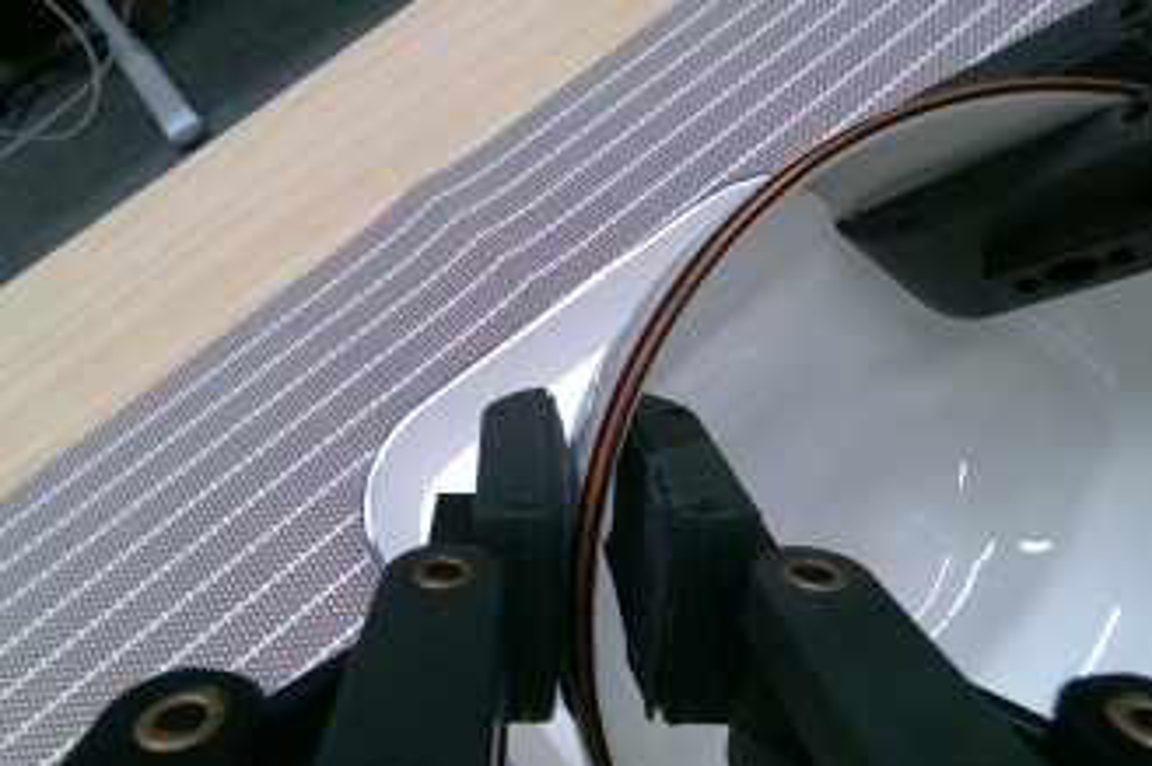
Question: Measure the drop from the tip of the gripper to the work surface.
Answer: roughly 7 cm

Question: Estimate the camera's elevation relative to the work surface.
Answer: roughly 17 cm

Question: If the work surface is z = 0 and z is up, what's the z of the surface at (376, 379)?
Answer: roughly 0 cm

